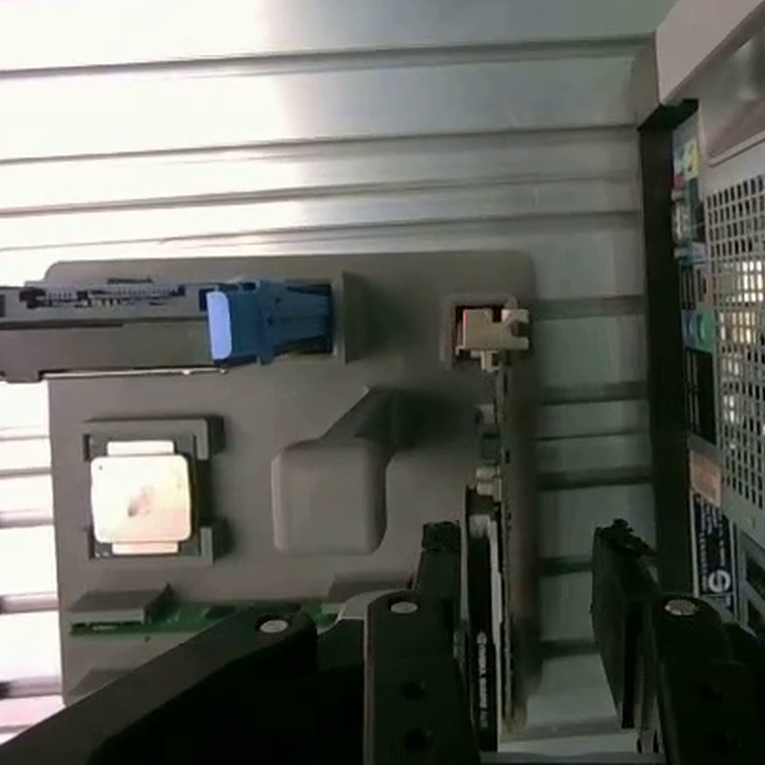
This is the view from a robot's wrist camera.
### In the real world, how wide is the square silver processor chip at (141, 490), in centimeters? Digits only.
4.4

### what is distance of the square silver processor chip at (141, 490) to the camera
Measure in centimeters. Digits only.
32.0

